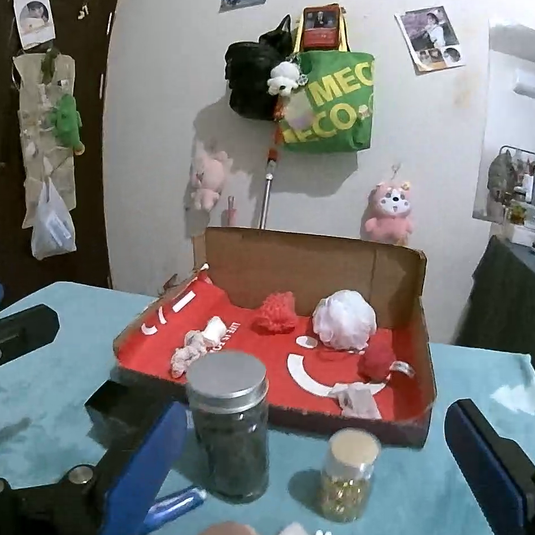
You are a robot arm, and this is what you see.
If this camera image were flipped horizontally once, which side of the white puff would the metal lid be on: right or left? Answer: Right
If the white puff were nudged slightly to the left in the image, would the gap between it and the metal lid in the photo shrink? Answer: Yes
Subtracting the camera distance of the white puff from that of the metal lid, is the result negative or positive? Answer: Negative
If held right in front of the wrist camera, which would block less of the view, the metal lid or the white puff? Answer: The metal lid
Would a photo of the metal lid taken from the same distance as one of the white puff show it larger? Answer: No
